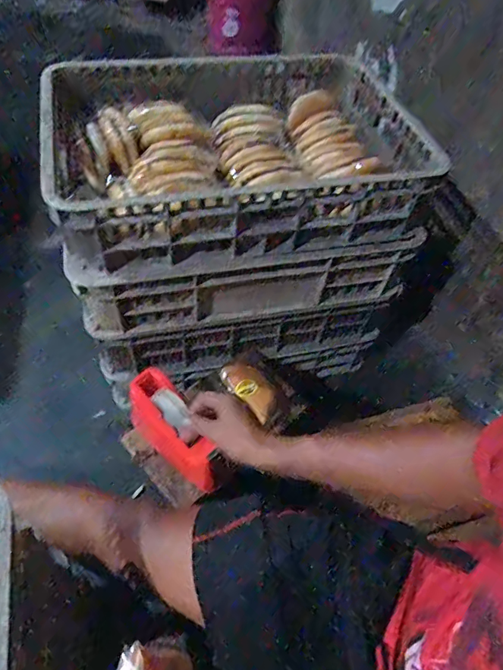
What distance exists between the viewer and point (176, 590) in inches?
23.08

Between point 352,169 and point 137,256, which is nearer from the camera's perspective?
point 137,256

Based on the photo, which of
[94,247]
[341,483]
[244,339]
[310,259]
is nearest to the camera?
[341,483]

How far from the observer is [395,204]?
757mm

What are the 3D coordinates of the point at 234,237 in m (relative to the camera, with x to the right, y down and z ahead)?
(-0.027, -0.155, 0.729)

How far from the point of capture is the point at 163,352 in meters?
0.892

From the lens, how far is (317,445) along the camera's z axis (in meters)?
0.541

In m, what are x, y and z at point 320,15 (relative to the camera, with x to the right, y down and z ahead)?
(0.131, -0.606, 0.866)

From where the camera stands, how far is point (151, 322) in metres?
0.822

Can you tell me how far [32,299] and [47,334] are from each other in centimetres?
8.2

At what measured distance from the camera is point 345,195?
2.376 ft

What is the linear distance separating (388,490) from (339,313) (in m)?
0.484

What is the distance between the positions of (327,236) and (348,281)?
4.93 inches

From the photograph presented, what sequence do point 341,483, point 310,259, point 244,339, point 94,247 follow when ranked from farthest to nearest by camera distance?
point 244,339
point 310,259
point 94,247
point 341,483

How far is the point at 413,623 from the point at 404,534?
0.258 ft

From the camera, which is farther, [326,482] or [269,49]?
[269,49]

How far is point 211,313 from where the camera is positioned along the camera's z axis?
0.855 meters

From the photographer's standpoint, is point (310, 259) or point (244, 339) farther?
point (244, 339)

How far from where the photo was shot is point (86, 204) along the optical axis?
64.6 cm

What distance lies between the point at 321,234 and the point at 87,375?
0.596 meters

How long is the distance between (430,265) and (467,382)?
243 mm

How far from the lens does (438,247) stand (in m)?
0.808

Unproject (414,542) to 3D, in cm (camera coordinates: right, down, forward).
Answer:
(16.6, 21.2, 46.6)
